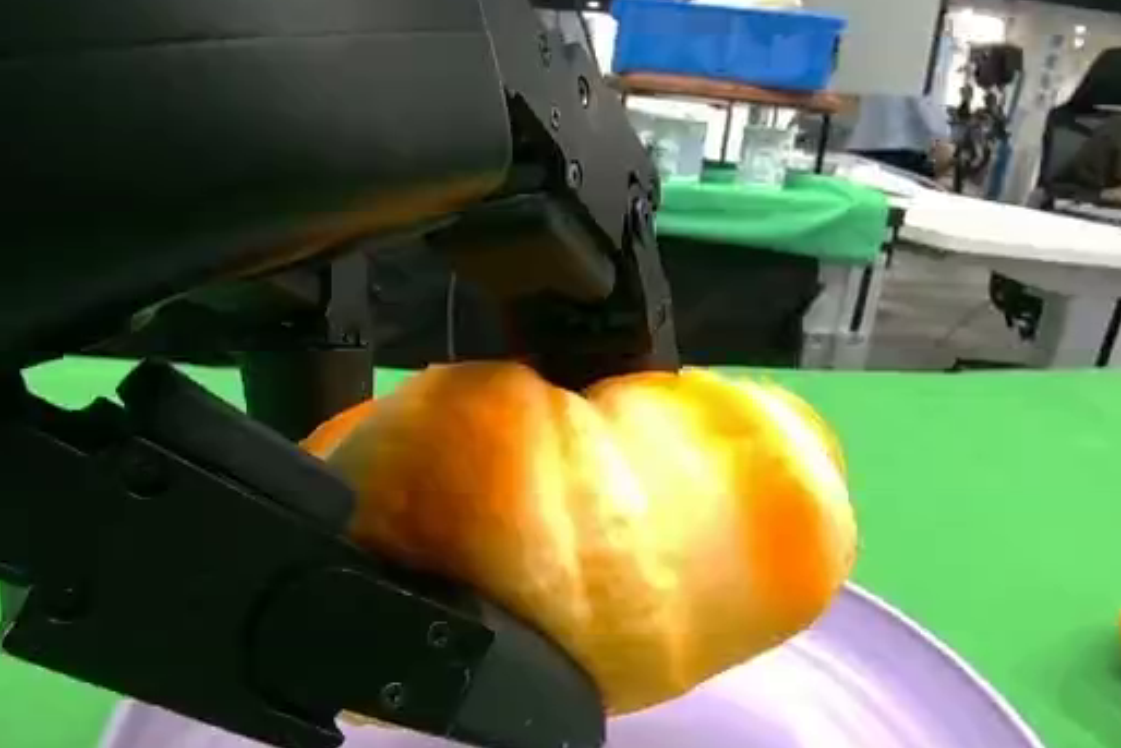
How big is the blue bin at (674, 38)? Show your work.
Actual size ≈ 23.3 cm
Edge pixels: (618, 34), (835, 54)
Apparent size = √((835 − 618)² + (54 − 34)²) = 218 px
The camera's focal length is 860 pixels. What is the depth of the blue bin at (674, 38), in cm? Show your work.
Depth = focal length × actual size / apparent size = 860 × 23.3 / 218 = 91.9 cm
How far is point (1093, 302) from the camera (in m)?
1.08
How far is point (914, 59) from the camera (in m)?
1.15
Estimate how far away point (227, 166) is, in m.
0.06
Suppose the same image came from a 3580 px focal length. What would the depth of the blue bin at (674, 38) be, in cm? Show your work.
Depth = focal length × actual size / apparent size = 3580 × 23.3 / 218 = 382.6 cm
